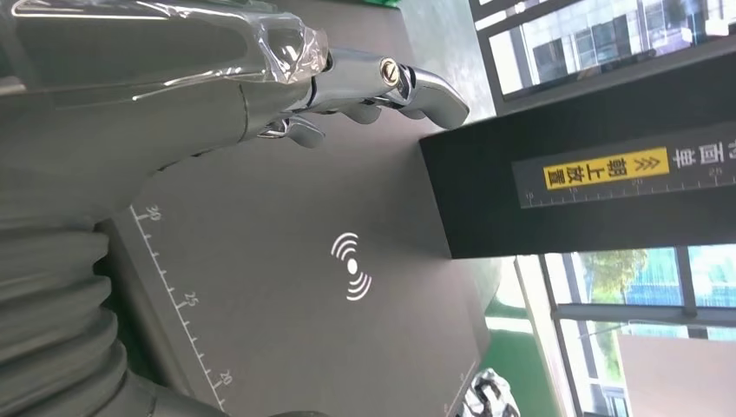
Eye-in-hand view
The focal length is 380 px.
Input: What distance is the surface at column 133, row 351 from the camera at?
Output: 169 mm.
